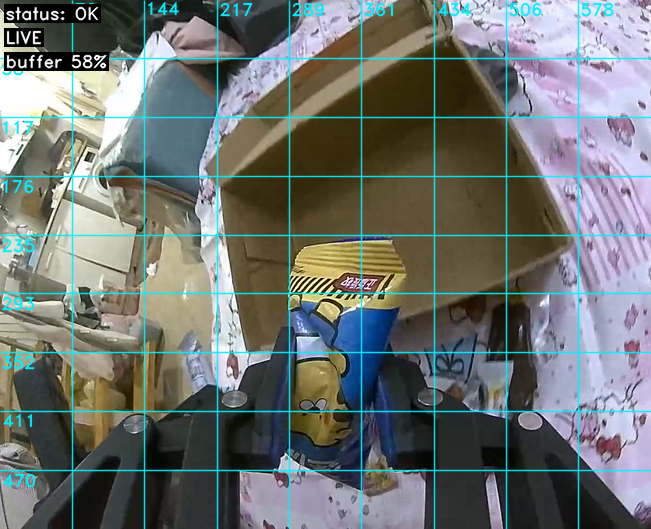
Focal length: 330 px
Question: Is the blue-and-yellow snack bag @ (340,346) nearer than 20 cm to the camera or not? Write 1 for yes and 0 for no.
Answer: 1

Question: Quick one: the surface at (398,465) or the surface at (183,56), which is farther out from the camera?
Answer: the surface at (183,56)

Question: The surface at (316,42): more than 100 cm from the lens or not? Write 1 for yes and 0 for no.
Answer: 0

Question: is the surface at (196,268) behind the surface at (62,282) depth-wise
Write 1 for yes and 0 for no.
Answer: 0

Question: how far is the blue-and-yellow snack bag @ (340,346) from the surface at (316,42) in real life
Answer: roughly 74.3 cm

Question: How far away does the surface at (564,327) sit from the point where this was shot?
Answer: roughly 21.0 cm

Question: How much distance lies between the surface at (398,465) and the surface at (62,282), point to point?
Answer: roughly 268.6 cm

